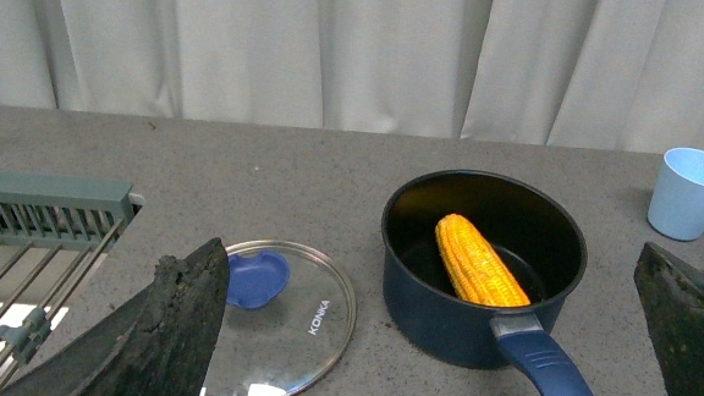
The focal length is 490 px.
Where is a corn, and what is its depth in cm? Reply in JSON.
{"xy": [483, 281], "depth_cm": 39.6}
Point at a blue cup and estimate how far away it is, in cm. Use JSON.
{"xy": [697, 183], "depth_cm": 50.1}
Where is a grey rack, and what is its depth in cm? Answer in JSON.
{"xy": [48, 215], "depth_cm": 57.7}
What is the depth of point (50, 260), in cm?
56.2
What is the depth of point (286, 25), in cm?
62.1
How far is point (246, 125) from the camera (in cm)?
70.8
